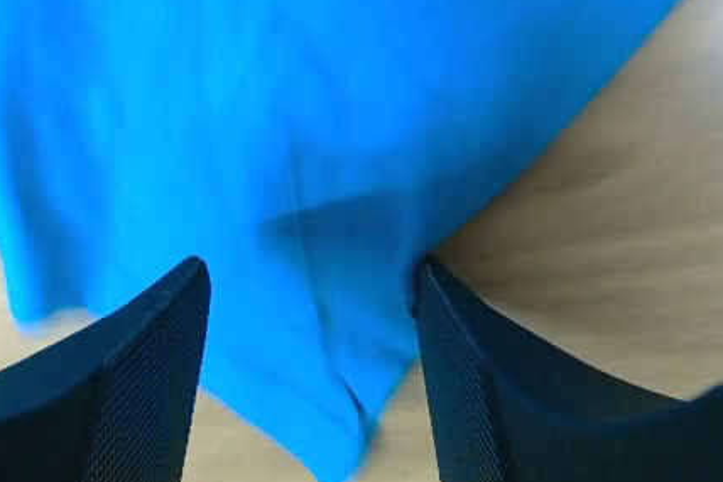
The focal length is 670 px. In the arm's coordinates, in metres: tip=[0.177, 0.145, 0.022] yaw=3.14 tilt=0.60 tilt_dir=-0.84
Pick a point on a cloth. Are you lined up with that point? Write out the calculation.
Cloth: at (260, 26)
Where the gripper would land if lowered vertically: (326, 253)
Error right in the image ≈ -0.014 m
Error up in the image ≈ 0.052 m
Image right, in the arm's axes = (cos(yaw), sin(yaw)) = (cos(3.14), sin(3.14)) = (-1.000, 0.002)
Image up, in the arm's axes = (-sin(yaw), cos(yaw)) = (-0.002, -1.000)
Move = error right × image right + error up × image up = -0.014 × (-1.000, 0.002) + 0.052 × (-0.002, -1.000) = (0.014, -0.052) m
Goal = tip + move = (0.177, 0.145) + (0.014, -0.052) = (0.191, 0.093) m
Distance to move = √(0.014² + (-0.052)²) = 0.054 m
Lined up (within 0.02 m)? 0.054 ≥ 0.02, so no
